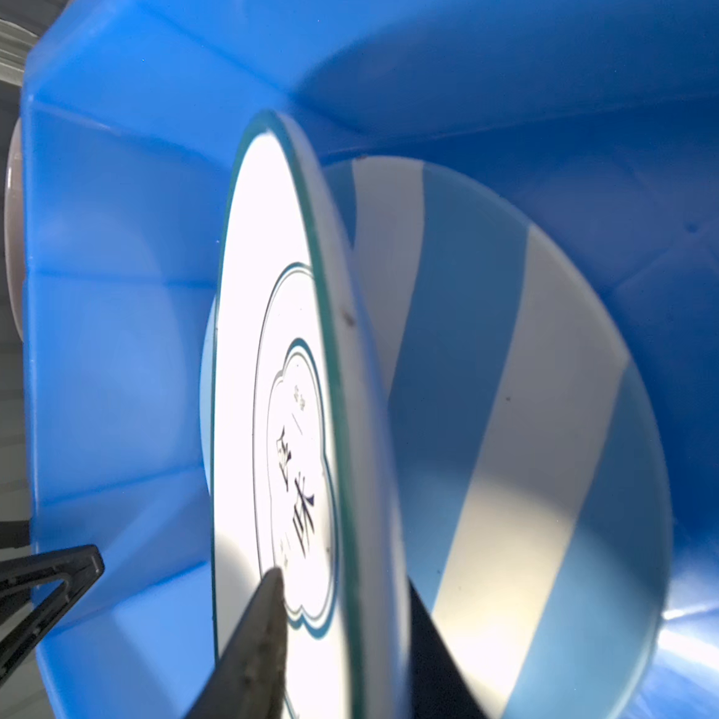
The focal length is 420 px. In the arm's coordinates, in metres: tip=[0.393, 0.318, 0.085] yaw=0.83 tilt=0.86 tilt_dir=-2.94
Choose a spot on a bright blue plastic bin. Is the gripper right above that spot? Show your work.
Bright blue plastic bin: pixel (717, 142)
Going straight down, the gripper lands at: (451, 518)
Offset right in the image ≈ 0.064 m
Offset up in the image ≈ 0.094 m
Image right, in the arm's axes = (cos(yaw), sin(yaw)) = (cos(0.83), sin(0.83)) = (0.675, 0.738)
Image up, in the arm's axes = (-sin(yaw), cos(yaw)) = (-0.738, 0.675)
Move = offset right × image right + offset up × image up = 0.064 × (0.675, 0.738) + 0.094 × (-0.738, 0.675) = (-0.026, 0.111) m
New position = tip + move = (0.393, 0.318) + (-0.026, 0.111) = (0.367, 0.429) m
Length of the move = √((-0.026)² + 0.111²) = 0.114 m
Lined up (within 0.02 m)? 0.114 ≥ 0.02, so no
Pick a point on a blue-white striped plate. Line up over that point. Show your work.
Blue-white striped plate: pixel (520, 612)
Going straight down, the gripper lands at: (451, 518)
Offset right in the image ≈ 0.022 m
Offset up in the image ≈ -0.021 m
Image right, in the arm's axes = (cos(yaw), sin(yaw)) = (cos(0.83), sin(0.83)) = (0.675, 0.738)
Image up, in the arm's axes = (-sin(yaw), cos(yaw)) = (-0.738, 0.675)
Move = offset right × image right + offset up × image up = 0.022 × (0.675, 0.738) + (-0.021) × (-0.738, 0.675) = (0.030, 0.002) m
New position = tip + move = (0.393, 0.318) + (0.030, 0.002) = (0.423, 0.320) m
Length of the move = √(0.030² + 0.002²) = 0.030 m
Lined up to begin with (within 0.02 m)? 0.030 ≥ 0.02, so no
